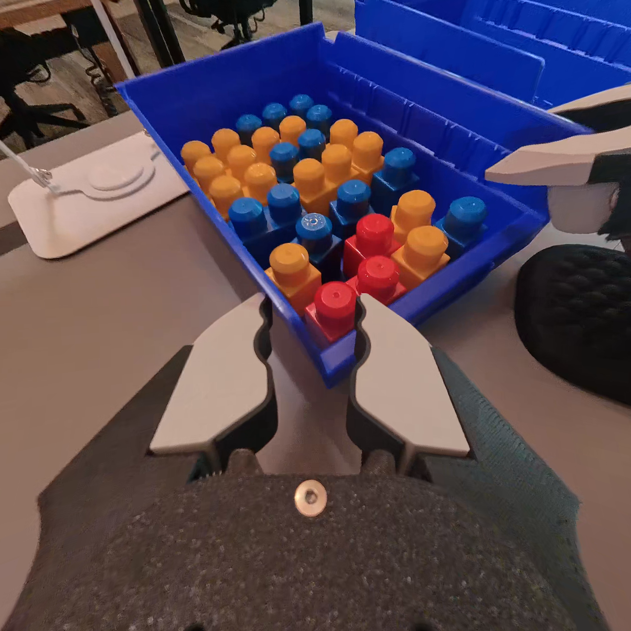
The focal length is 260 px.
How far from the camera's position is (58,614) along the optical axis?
0.120 feet

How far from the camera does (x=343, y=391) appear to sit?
0.628 feet

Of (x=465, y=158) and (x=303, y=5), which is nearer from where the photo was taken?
(x=465, y=158)

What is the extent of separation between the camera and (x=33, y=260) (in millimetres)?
268

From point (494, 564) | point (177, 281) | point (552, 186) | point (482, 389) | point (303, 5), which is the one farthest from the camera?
point (303, 5)

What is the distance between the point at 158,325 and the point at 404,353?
0.698 ft

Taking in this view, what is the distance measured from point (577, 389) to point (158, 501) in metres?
0.25

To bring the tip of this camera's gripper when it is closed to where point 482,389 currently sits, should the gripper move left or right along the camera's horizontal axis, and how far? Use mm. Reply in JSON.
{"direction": "right", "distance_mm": 120}

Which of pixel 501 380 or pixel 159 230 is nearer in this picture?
pixel 501 380

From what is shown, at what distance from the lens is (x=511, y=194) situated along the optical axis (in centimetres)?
20.2

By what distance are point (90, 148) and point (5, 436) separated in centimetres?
37.5

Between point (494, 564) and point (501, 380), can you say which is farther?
point (501, 380)

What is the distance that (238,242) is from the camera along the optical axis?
0.14 metres

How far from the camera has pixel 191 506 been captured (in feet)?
0.16

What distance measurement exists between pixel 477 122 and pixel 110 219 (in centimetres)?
35.8

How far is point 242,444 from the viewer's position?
2.66 inches

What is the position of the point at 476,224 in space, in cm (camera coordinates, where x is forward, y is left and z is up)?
(19.2, -11.7, 6.6)

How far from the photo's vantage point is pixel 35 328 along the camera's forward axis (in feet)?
0.75

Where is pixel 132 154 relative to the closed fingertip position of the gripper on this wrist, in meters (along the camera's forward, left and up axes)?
(0.201, 0.237, 0.201)

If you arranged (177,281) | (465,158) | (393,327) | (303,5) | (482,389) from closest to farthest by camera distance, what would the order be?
1. (393,327)
2. (482,389)
3. (465,158)
4. (177,281)
5. (303,5)

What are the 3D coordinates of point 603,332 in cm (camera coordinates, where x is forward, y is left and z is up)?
(18.3, -19.9, -1.1)

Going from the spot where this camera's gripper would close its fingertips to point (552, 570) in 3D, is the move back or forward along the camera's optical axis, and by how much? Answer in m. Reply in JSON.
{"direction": "back", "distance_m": 0.099}

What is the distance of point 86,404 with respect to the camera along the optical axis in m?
0.20

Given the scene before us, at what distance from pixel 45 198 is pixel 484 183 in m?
0.46

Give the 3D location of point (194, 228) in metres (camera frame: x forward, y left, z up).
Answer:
(0.282, 0.129, 0.093)

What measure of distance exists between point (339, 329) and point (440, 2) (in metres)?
0.53

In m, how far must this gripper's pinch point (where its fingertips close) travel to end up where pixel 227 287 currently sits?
0.13
